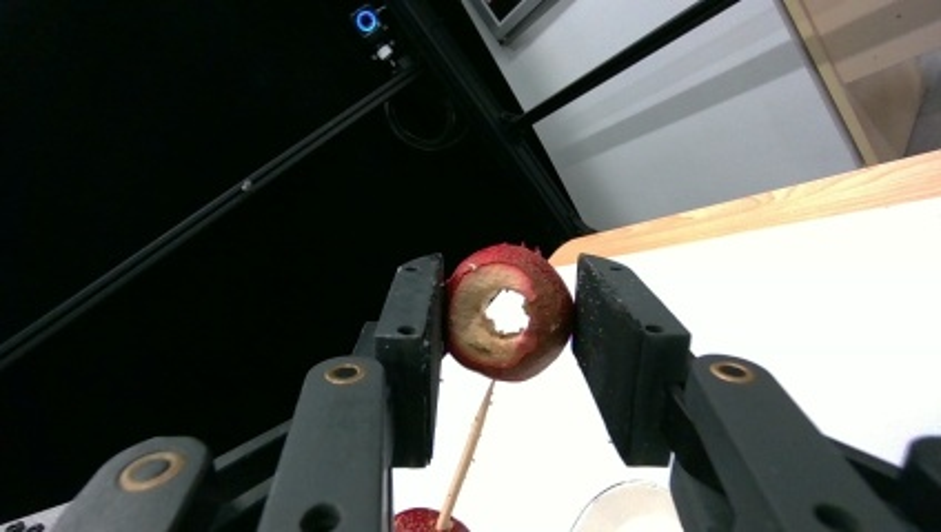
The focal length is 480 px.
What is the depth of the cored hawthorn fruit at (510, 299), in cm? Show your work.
Actual size ~ 2.5 cm
Edge pixels: (510, 244), (510, 380)
Size in the image = 380 - 244 = 136 px
Depth = focal length * actual size / size in the image = 480 * 2.5 / 136 = 8.8 cm
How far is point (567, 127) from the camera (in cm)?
186.5
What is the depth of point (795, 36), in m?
1.255
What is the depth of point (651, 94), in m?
1.586
